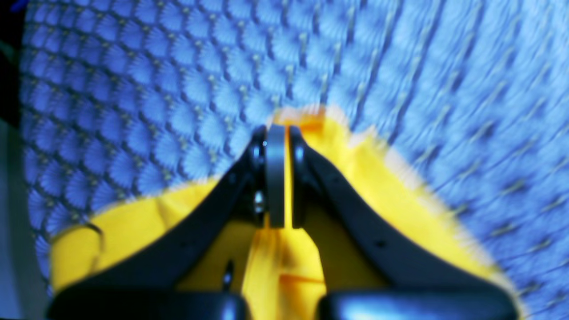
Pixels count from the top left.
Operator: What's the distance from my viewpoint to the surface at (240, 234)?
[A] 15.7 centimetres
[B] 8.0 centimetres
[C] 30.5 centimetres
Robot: [B] 8.0 centimetres
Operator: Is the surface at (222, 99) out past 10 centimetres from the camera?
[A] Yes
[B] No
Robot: [A] Yes
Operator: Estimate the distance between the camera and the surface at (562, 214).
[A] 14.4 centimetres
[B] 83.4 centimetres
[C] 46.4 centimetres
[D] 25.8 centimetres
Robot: [A] 14.4 centimetres
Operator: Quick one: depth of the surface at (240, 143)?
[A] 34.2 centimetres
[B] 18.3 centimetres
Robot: [B] 18.3 centimetres
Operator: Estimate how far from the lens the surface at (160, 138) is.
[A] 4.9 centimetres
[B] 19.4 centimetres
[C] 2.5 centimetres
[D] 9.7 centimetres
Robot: [B] 19.4 centimetres
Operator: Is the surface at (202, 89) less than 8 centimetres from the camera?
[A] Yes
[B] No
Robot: [B] No
